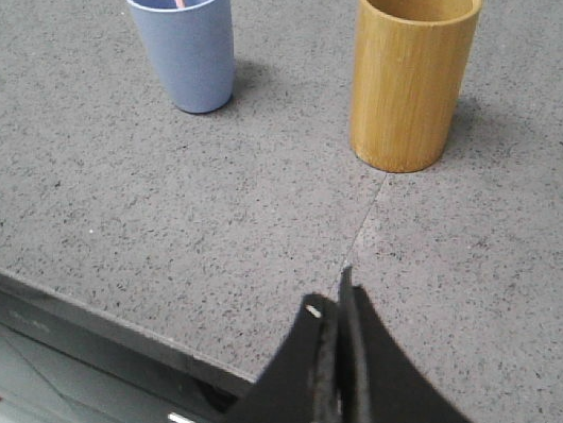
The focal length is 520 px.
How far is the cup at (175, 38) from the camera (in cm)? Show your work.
True size ≈ 6.9 cm
Edge pixels: (143, 42), (232, 33)
Size in the image = √((232 - 143)² + (42 - 33)²) = 89 px
Depth = focal length · true size / size in the image = 520 · 6.9 / 89 = 40.3 cm
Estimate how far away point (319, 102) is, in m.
0.48
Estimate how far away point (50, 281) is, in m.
0.35
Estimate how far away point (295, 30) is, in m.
0.56
